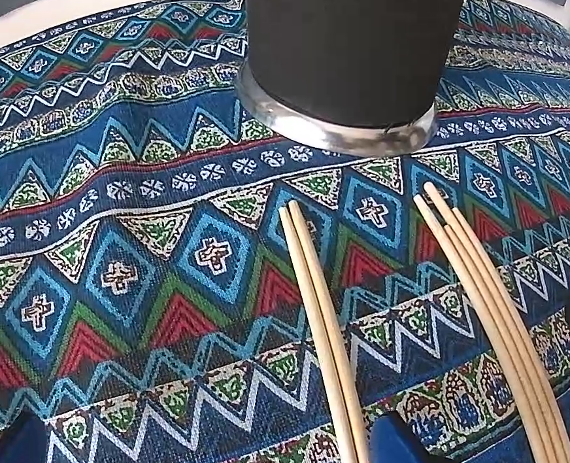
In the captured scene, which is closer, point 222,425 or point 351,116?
point 222,425

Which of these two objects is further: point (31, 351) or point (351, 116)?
point (351, 116)

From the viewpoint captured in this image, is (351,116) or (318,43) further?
(351,116)

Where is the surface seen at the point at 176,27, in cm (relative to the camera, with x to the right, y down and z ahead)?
(-7.1, -15.2, 26.1)

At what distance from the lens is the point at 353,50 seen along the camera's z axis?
16.1cm

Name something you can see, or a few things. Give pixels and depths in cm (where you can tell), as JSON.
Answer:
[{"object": "white round table", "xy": [12, 17], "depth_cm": 32.4}, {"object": "shiny metal base ring", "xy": [340, 134]}]

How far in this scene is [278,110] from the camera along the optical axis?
0.201 metres

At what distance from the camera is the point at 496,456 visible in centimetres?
11.8

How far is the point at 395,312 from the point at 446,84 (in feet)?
0.621

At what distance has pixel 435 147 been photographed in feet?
0.694

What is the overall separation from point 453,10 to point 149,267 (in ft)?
0.586

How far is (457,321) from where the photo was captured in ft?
0.491

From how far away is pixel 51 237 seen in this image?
0.510ft

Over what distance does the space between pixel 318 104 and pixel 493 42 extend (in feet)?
0.906

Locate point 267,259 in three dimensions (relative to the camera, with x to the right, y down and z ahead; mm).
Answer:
(-7, 11, 156)

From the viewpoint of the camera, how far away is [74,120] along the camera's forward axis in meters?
0.203

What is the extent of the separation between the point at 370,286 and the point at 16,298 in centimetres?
14.3

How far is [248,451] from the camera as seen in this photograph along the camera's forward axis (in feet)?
0.372
